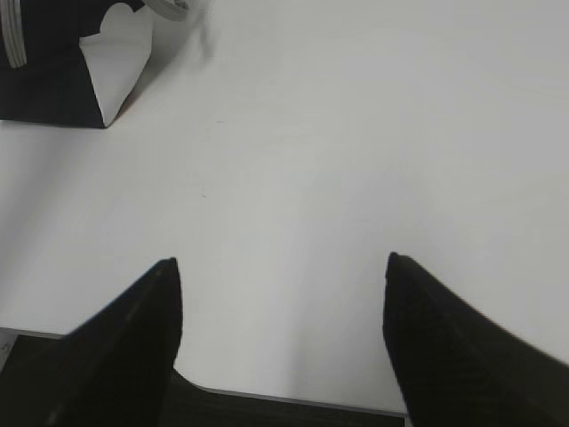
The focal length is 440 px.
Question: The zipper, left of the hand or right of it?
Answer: Left

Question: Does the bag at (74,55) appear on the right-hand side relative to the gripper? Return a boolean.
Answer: False

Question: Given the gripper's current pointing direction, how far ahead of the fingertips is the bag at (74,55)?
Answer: Approx. 13.6 inches

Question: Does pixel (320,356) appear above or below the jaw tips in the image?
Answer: Below

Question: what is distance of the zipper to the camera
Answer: Approx. 14.3 inches

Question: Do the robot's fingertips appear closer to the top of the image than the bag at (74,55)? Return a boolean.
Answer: False

